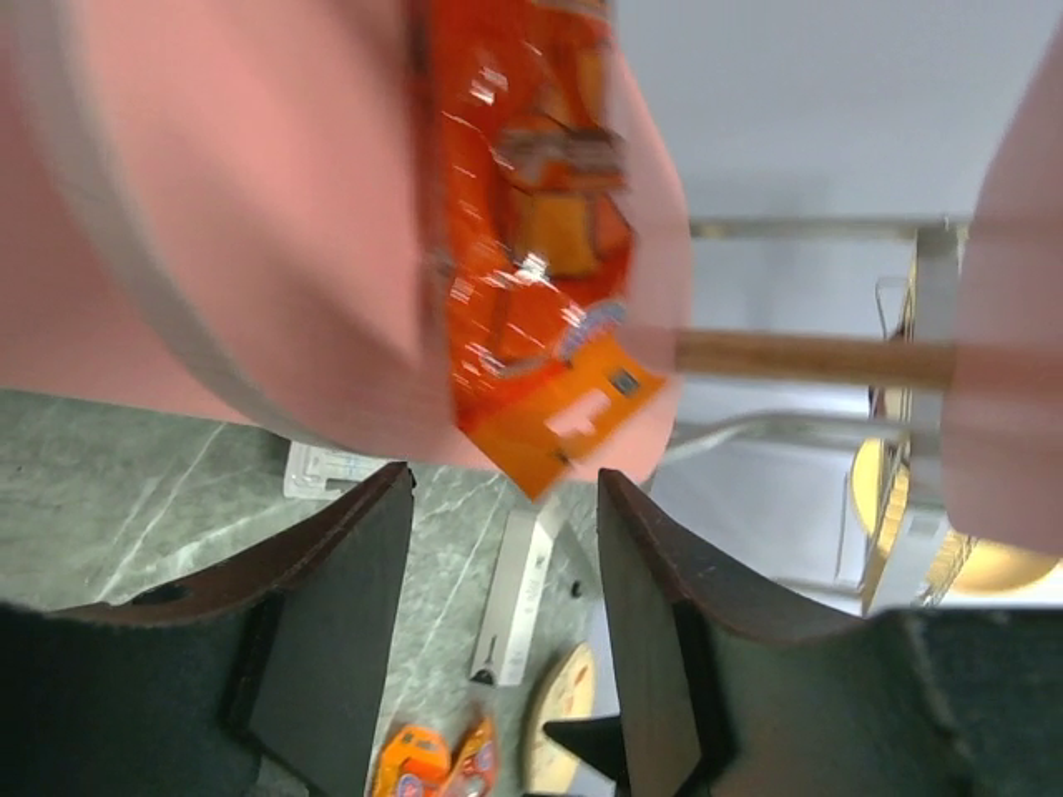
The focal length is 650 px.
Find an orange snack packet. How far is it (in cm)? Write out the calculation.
Position in the image: (533, 239)
Endpoints: (439, 255), (630, 227)
Apparent size = √((630 − 439)² + (255 − 227)²) = 193 px
Actual size ≈ 4.7 cm
Depth = focal length × actual size / apparent size = 650 × 4.7 / 193 = 15.8 cm
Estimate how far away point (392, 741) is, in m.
0.501
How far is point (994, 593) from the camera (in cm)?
59.3
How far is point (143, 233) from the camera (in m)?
0.097
